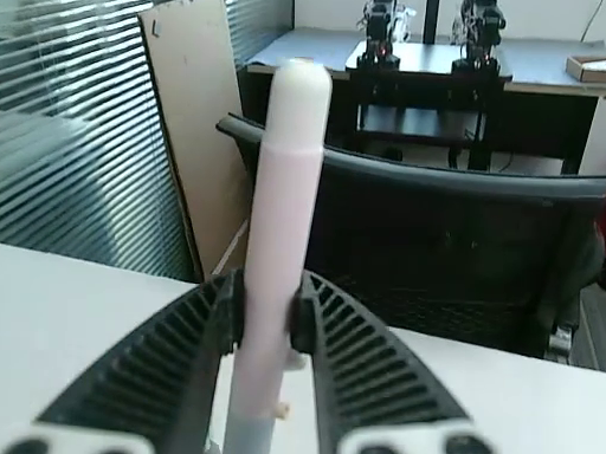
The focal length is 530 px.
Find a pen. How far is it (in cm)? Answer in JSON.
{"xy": [283, 176], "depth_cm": 12.0}
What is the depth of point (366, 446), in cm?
7.8
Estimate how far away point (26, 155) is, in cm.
99.4
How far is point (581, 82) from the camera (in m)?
1.626
